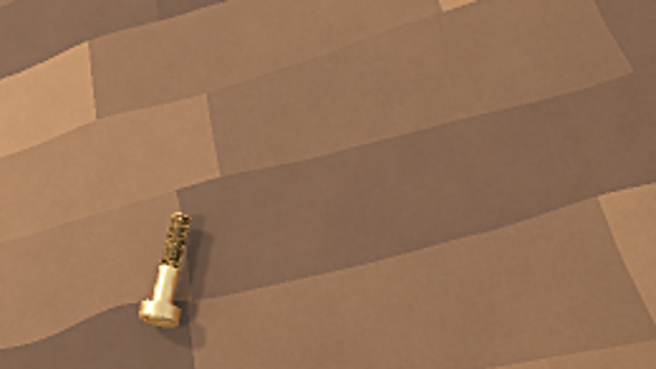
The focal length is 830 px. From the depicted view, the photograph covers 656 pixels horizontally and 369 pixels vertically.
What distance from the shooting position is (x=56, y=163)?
0.710 ft

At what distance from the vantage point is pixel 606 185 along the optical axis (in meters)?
0.188

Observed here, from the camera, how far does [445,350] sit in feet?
0.585

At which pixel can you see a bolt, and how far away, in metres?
[167,276], 0.188 metres

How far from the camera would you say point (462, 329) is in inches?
7.07

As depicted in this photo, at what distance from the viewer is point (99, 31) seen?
233 mm

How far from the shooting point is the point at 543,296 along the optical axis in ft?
0.590

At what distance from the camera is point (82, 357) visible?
0.627 ft

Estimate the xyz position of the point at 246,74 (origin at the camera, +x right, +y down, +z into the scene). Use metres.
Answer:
(-0.022, -0.028, 0.216)

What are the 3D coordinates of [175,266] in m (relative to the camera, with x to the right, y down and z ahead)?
(-0.035, 0.019, 0.190)

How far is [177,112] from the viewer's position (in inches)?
8.49
